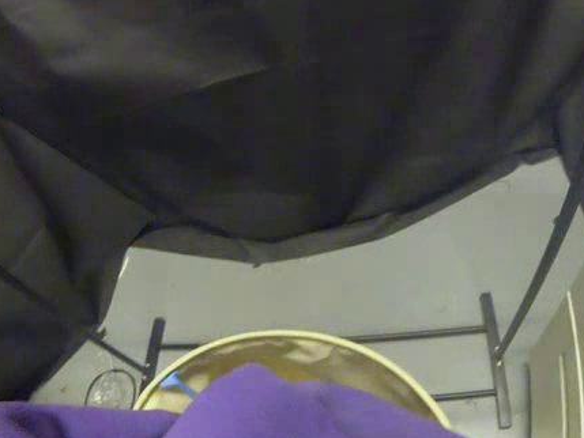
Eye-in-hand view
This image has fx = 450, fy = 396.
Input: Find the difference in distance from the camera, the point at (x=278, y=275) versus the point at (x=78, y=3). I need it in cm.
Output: 47.9 centimetres
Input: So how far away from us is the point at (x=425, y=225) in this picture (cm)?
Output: 113.8 centimetres
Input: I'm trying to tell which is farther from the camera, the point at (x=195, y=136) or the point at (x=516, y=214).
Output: the point at (x=516, y=214)
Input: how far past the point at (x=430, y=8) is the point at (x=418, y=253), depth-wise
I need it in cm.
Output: 38.3 centimetres
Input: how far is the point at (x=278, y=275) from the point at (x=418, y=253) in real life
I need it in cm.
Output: 38.3 centimetres
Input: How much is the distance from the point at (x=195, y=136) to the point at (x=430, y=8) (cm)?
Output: 55.8 centimetres
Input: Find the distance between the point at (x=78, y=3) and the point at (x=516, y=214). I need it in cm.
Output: 118.6 centimetres
